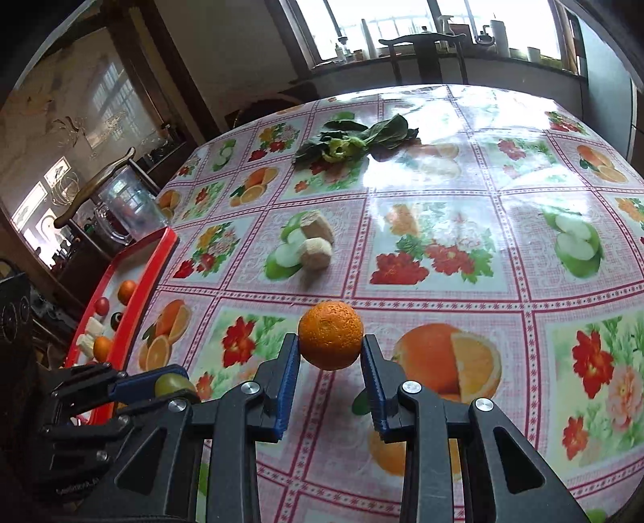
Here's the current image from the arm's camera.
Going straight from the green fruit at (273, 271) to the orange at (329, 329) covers 118 millimeters.
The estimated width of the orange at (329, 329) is 30 millimeters.
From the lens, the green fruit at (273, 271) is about 214 millimeters away.
